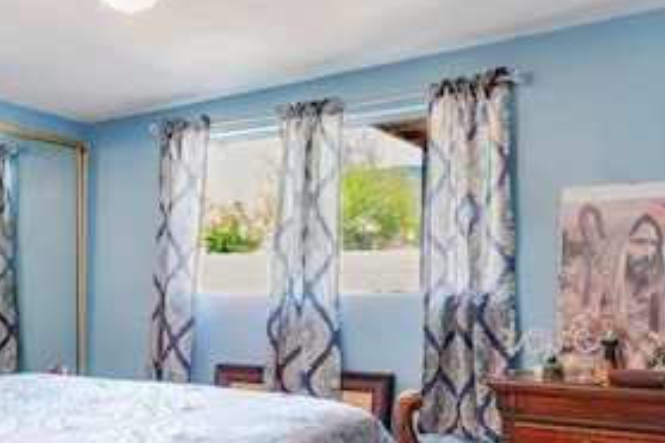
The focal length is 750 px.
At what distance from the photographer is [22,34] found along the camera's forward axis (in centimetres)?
340

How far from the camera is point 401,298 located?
397cm

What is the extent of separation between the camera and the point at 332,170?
4113 millimetres

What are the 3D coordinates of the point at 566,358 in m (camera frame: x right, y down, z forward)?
(1.04, 0.63, 3.49)

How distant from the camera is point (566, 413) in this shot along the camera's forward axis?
3.11m

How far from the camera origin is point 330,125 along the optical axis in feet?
13.6

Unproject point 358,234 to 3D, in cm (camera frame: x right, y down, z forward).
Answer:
(13, 8, 417)

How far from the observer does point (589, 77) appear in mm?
3624

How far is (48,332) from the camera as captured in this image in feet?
15.3

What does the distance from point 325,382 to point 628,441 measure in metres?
1.52

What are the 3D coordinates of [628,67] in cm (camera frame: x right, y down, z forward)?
(127, -65, 355)

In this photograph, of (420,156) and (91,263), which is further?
(91,263)

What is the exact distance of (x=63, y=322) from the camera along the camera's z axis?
4.76 m

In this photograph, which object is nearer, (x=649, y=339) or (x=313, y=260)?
(x=649, y=339)

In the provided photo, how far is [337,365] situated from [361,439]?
67.6 inches

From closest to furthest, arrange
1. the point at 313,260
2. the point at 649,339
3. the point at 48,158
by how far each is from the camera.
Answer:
1. the point at 649,339
2. the point at 313,260
3. the point at 48,158

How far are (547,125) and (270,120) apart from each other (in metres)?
1.52

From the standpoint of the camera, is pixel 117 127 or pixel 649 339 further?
pixel 117 127

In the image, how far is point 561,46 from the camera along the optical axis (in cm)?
369

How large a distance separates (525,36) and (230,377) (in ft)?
7.79

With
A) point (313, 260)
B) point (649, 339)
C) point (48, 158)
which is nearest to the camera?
point (649, 339)

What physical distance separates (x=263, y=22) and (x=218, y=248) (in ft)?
5.16

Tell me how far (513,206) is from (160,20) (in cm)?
183
